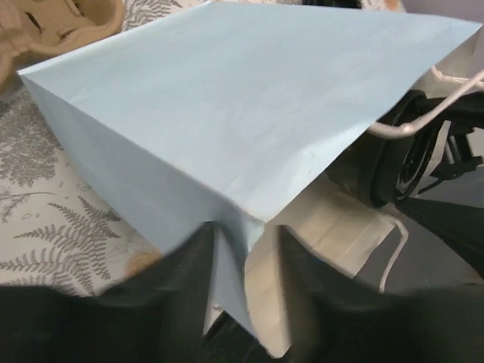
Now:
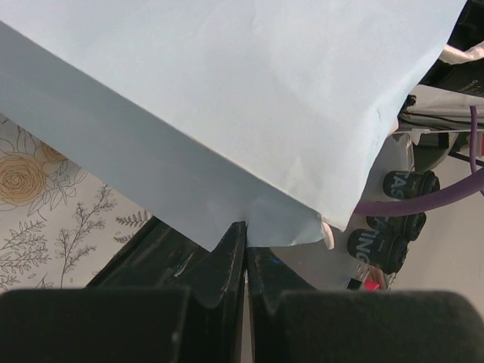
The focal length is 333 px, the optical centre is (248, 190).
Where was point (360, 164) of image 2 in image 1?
moved
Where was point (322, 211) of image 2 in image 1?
moved
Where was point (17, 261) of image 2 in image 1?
hidden
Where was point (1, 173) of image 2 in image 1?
[134, 265]
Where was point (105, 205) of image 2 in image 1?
hidden
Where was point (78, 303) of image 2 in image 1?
on the gripper
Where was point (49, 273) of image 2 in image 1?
hidden
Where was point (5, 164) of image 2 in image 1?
[136, 258]
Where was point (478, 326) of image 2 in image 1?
on the gripper
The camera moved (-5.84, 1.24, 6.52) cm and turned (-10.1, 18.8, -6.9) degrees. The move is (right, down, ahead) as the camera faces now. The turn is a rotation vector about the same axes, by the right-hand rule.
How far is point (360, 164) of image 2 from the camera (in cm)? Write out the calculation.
Same point in image 1: it moved, so can't triangulate
Estimated depth ≈ 10.0 cm
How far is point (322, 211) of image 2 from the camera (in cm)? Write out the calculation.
Same point in image 1: it moved, so can't triangulate
Estimated depth ≈ 9.9 cm
